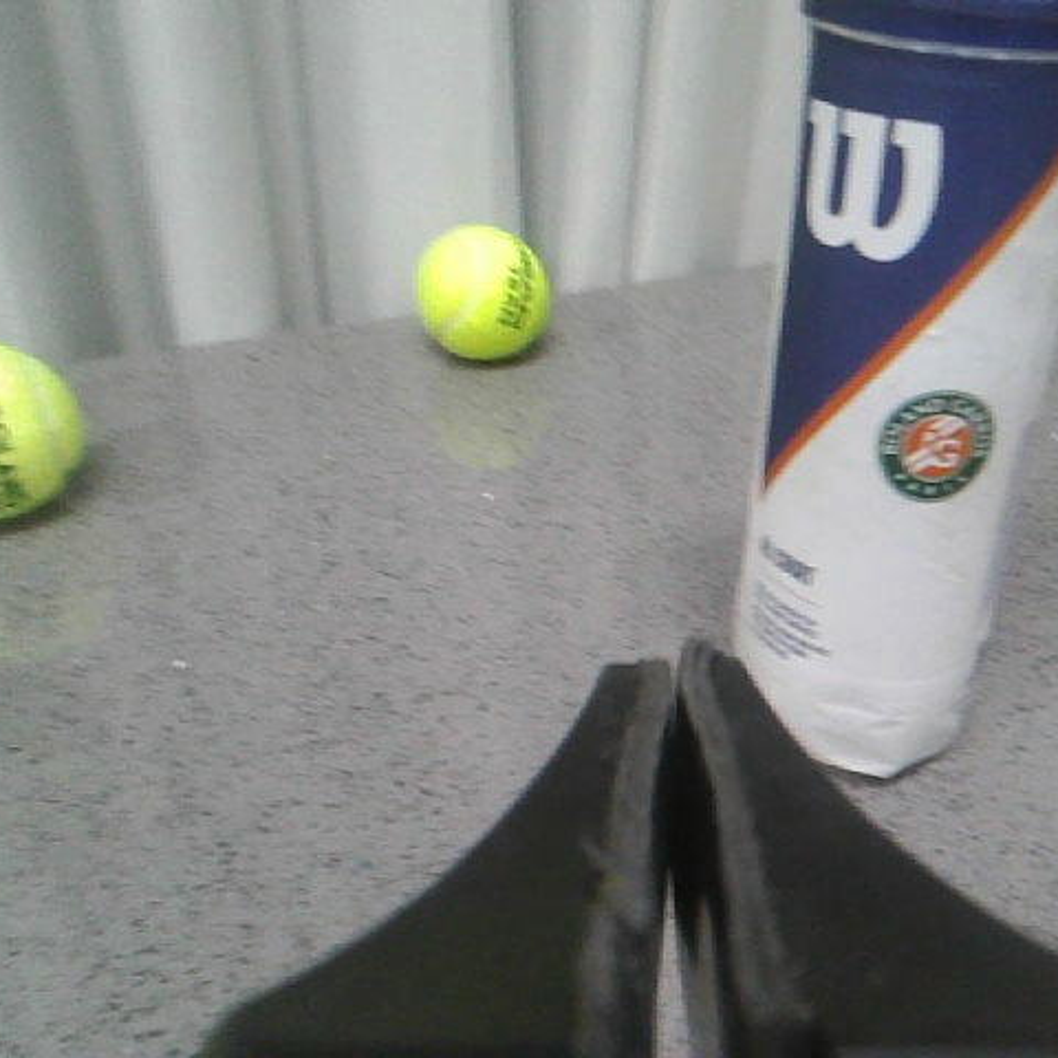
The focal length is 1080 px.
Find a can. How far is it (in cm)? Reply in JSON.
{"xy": [951, 111], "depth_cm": 22.0}
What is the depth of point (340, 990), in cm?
6.1
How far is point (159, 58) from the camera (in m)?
0.494
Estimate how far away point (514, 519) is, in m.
0.436
